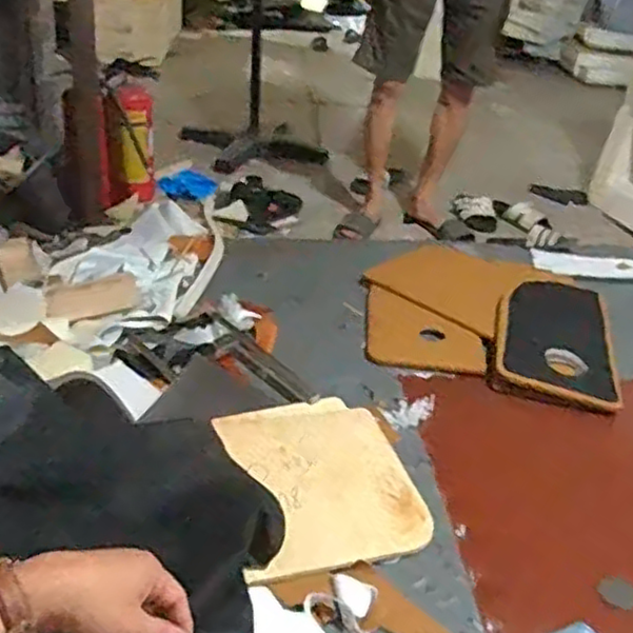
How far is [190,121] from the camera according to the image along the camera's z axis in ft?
8.617

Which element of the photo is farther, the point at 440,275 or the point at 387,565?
the point at 440,275

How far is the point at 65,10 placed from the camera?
6.229ft

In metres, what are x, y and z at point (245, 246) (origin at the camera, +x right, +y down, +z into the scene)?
(-0.183, -0.180, 1.843)

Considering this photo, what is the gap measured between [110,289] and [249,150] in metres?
1.188

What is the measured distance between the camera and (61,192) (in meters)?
2.001

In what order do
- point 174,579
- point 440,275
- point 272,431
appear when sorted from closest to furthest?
point 174,579, point 272,431, point 440,275

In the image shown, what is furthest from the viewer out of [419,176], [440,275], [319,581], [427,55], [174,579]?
[419,176]

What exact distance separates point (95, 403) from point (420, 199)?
1502 millimetres

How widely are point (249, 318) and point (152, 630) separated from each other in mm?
1030

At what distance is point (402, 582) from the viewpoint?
1.029m

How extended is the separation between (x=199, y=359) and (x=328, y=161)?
1379 mm

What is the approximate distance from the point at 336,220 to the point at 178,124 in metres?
0.844

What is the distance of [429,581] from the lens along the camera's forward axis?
3.400 feet

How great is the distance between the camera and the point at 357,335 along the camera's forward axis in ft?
5.205

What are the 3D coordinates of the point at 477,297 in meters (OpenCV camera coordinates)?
(0.375, -0.045, 1.670)

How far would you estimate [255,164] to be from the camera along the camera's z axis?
2519 millimetres

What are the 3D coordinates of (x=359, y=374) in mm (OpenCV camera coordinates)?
(87, 117, 1455)

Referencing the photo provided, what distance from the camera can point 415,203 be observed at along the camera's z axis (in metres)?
2.268

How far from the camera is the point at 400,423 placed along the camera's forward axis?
4.366ft

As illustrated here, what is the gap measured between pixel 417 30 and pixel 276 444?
4.237 feet

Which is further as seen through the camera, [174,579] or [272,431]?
[272,431]

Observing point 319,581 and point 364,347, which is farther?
point 364,347
